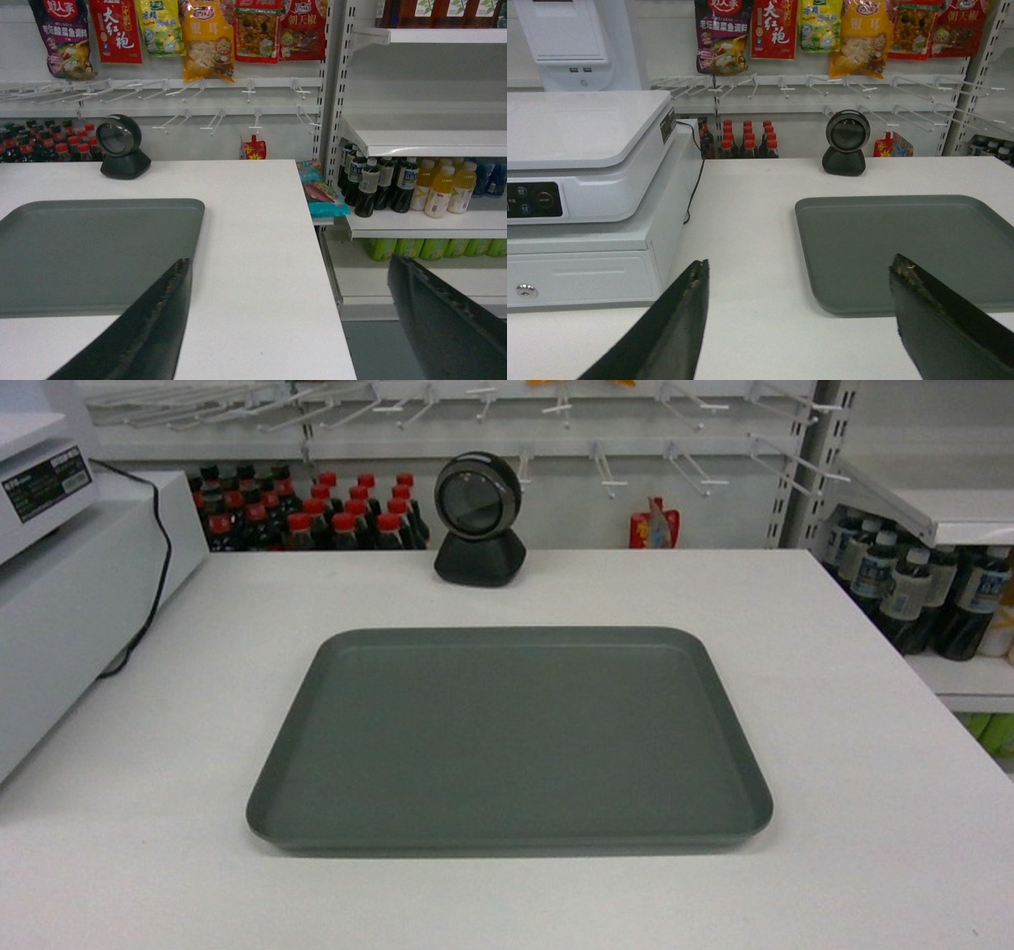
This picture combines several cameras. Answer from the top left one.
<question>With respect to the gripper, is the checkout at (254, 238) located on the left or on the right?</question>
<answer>left</answer>
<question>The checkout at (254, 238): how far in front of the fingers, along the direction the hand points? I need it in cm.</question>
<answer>34.2 cm</answer>
